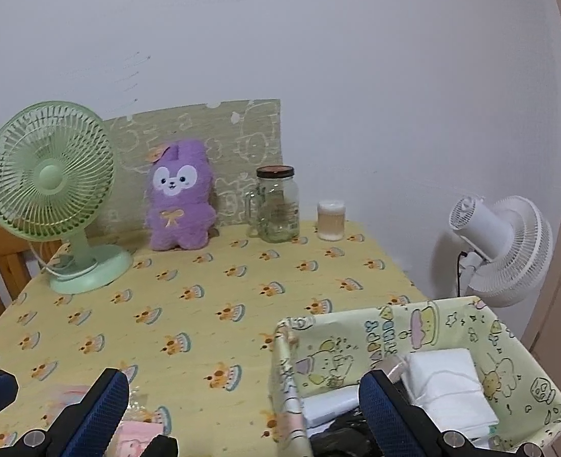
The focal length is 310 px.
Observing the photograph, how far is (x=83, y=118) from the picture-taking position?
369 millimetres

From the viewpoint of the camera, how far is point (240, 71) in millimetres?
598

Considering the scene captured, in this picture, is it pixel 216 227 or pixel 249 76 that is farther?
pixel 216 227

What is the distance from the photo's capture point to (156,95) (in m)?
0.584

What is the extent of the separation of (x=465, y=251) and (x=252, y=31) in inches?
26.76

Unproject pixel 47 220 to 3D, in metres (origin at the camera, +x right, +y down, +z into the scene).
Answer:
(-0.333, -0.027, 0.365)

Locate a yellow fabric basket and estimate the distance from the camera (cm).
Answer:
(423, 338), 24.2 cm

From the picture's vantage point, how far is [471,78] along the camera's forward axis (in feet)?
2.152

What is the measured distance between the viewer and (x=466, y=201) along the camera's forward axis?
0.637 metres

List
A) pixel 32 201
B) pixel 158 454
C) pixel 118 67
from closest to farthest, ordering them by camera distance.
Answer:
pixel 158 454 < pixel 32 201 < pixel 118 67

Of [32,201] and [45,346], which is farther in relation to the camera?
[32,201]

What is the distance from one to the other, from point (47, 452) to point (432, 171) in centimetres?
84.5

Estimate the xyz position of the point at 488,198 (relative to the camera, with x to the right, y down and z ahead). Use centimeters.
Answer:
(61.7, -11.8, 78.2)

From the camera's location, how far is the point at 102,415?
0.072 meters

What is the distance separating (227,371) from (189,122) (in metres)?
0.509

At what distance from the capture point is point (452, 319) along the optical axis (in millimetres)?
243

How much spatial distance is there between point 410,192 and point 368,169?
0.132 metres

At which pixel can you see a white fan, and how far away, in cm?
(500, 247), 60.3 cm

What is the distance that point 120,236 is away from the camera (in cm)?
65.1
